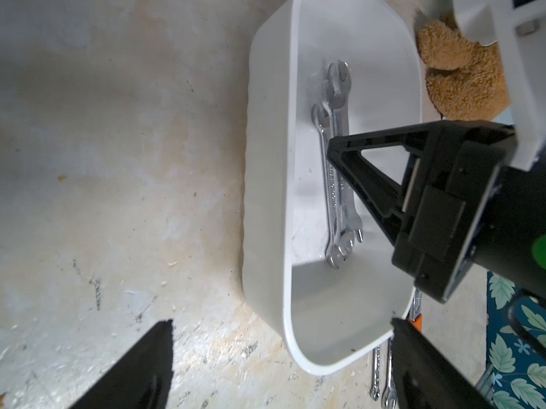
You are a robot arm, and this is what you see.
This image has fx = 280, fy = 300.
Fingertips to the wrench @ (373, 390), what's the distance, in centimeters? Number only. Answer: 29.4
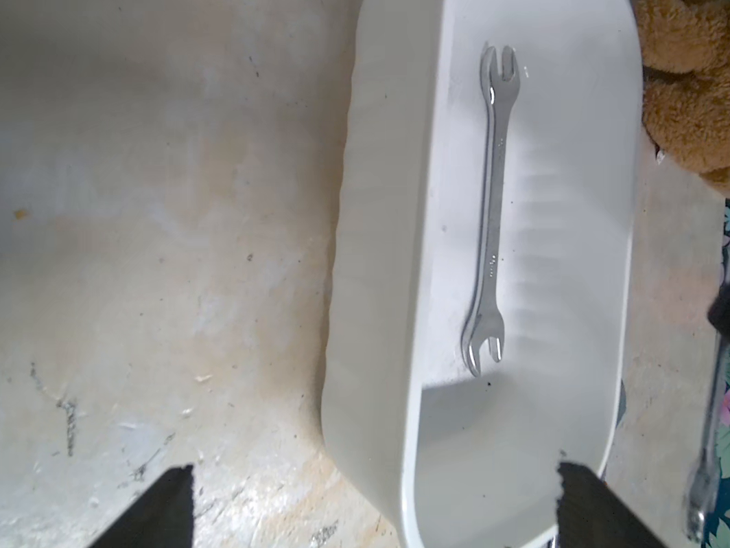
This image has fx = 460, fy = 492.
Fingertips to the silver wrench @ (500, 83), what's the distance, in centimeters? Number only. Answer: 21.3
